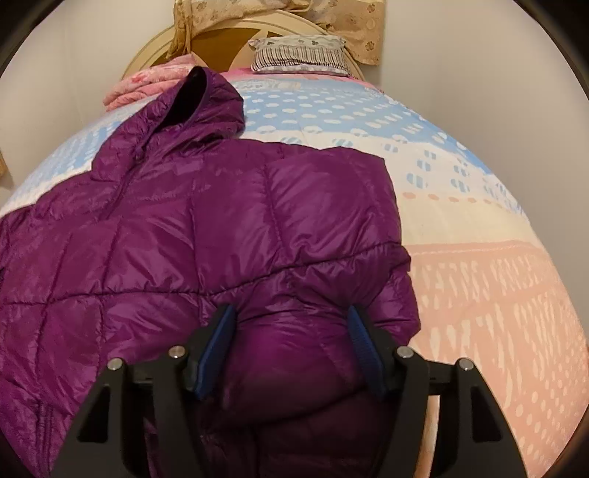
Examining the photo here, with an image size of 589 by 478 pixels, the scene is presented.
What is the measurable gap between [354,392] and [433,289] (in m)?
0.09

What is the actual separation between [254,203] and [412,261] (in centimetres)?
11.9

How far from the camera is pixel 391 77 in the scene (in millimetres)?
1169

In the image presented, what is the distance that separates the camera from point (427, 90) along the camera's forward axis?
3.859 ft

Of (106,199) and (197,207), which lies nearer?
(197,207)

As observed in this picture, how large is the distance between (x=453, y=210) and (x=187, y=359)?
0.26 metres

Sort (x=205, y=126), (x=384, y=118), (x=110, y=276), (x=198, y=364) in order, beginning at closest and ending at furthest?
(x=198, y=364) < (x=110, y=276) < (x=205, y=126) < (x=384, y=118)

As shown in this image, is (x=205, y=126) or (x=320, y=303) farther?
(x=205, y=126)

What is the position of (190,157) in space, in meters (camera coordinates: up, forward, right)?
(0.101, 0.211, -0.104)

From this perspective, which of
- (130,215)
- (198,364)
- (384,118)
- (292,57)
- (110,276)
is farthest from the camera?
(292,57)

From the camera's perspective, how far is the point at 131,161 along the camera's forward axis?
0.21m

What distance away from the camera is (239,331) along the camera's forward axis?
0.337ft

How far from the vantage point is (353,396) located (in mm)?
84

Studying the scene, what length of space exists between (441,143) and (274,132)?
0.33 metres

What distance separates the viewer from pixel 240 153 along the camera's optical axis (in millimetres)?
208

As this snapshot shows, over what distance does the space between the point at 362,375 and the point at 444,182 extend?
0.840 ft

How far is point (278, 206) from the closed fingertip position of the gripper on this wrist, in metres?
0.06

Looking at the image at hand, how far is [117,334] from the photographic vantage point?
0.08 m

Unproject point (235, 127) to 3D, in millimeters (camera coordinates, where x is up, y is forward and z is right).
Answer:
(175, 278, -73)

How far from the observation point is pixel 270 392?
0.08 m

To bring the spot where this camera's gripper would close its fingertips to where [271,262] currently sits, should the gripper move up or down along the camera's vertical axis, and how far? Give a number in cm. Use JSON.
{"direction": "up", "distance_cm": 3.1}

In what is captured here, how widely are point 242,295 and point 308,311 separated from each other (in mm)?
33

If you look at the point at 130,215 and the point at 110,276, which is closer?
the point at 110,276

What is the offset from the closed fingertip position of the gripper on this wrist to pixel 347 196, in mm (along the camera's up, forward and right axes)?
(69, 1, 35)

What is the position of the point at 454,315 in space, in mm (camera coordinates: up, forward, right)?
(-43, 116, 112)

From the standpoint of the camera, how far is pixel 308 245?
0.371 feet

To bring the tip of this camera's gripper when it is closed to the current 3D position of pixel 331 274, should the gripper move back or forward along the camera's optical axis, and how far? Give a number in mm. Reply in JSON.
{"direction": "back", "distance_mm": 22}
